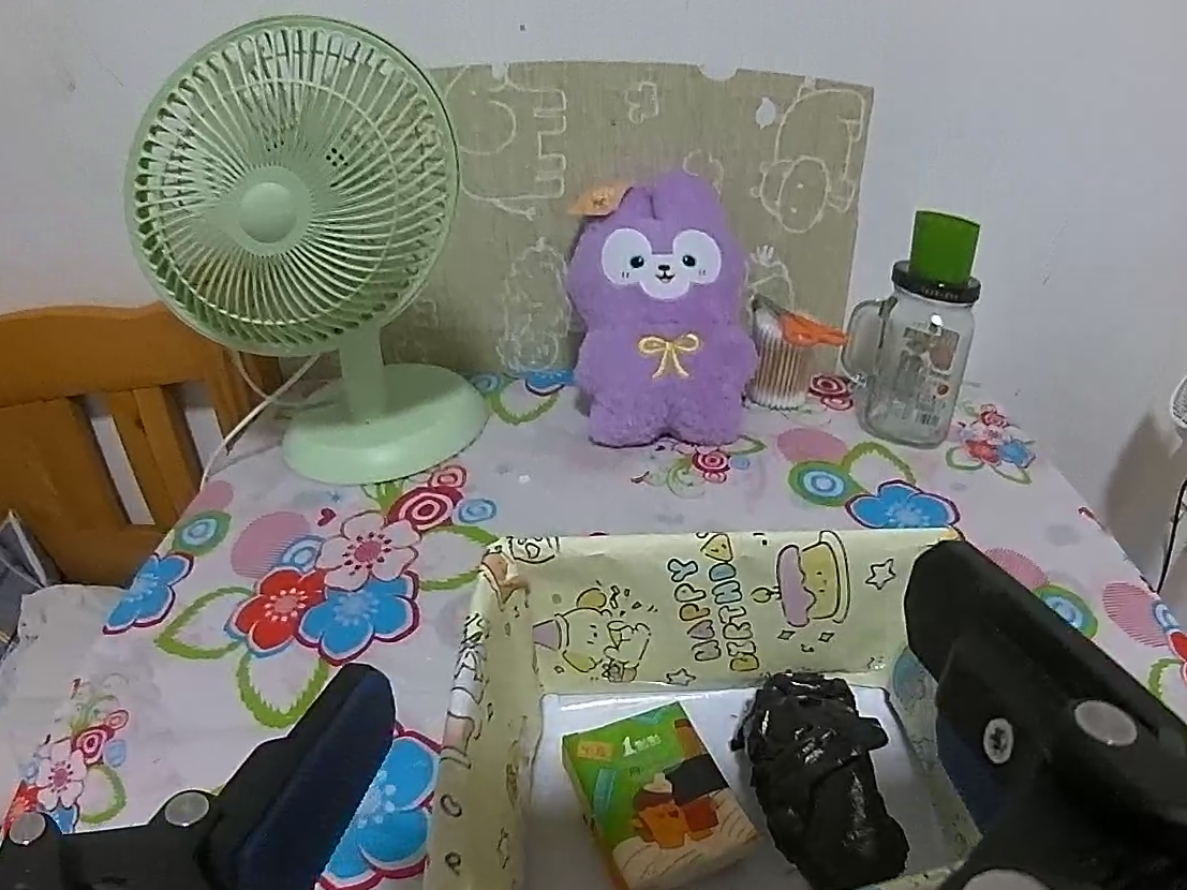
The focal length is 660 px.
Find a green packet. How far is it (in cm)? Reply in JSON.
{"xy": [664, 814], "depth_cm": 21.9}
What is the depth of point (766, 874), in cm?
22.3
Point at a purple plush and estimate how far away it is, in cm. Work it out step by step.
Location: (657, 272)
Endpoints: (582, 319), (741, 304)
Size in the image = √((741 - 582)² + (319 - 304)²) = 160 px
Physical size ≈ 12.2 cm
Depth = focal length × physical size / size in the image = 660 × 12.2 / 160 = 50.3 cm
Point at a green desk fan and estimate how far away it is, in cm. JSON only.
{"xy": [294, 161], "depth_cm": 28.5}
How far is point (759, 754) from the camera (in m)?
0.246
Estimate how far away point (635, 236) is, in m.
0.481
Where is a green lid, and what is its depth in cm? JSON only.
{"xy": [944, 243], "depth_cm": 43.4}
